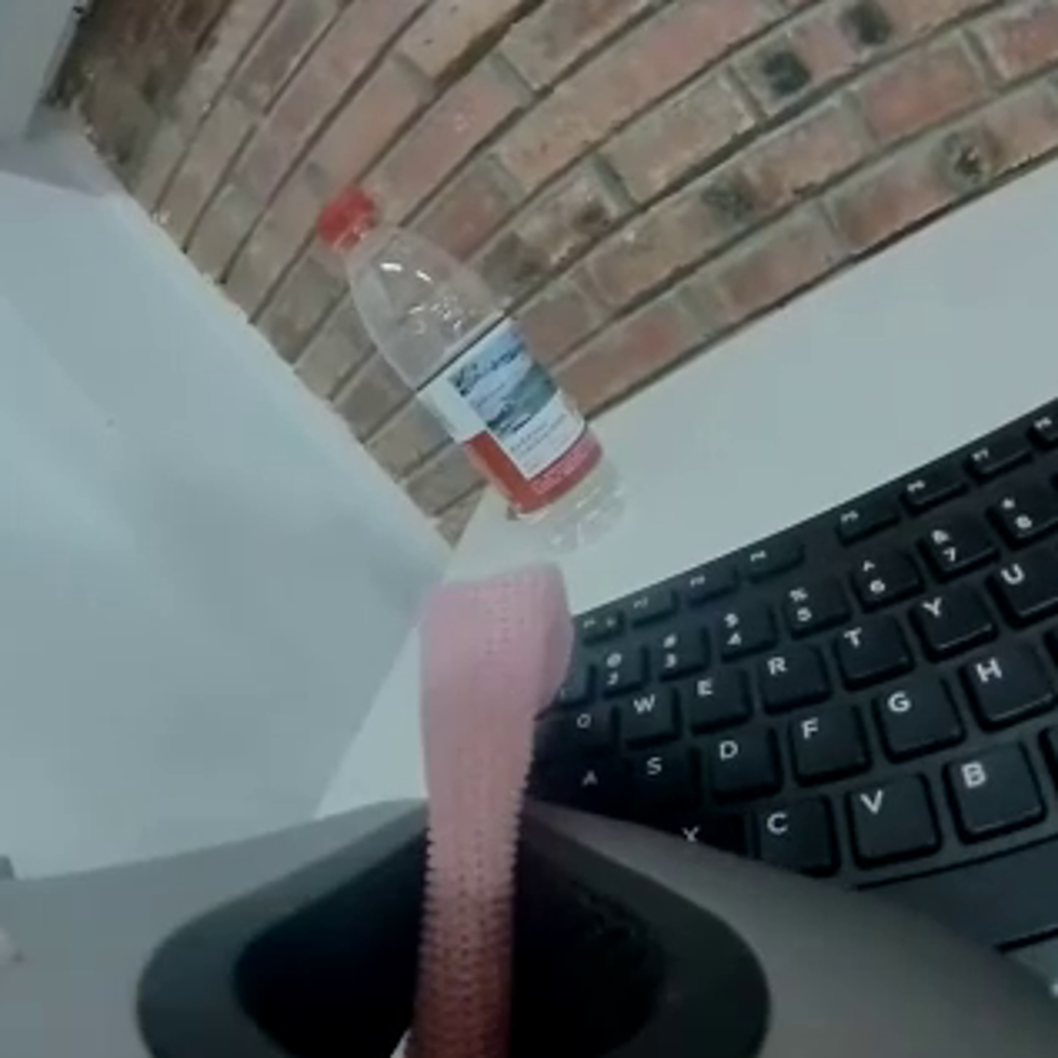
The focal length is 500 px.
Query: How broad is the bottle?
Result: around 6.0 cm
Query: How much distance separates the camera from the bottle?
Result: around 23.1 cm
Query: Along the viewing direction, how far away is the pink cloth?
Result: around 8.4 cm
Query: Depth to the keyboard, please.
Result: around 8.2 cm
